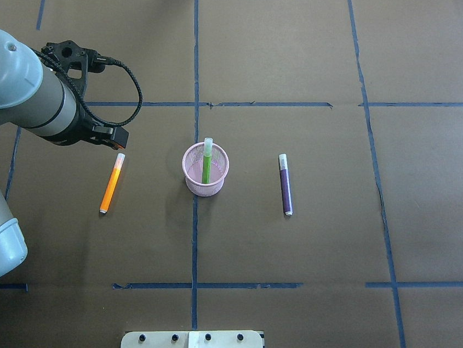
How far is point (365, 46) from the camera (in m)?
0.959
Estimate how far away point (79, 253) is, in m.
0.775
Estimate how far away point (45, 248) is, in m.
0.781
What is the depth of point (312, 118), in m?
0.889
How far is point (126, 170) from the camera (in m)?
0.834
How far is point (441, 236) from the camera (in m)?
0.796
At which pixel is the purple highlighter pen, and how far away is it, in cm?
(283, 158), 85.2 cm
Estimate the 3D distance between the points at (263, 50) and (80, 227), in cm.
59.3
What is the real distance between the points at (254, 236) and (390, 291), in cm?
28.5
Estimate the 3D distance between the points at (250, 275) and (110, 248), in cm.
28.8
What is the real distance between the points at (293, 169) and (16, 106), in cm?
60.4
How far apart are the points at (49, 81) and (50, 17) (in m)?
0.651
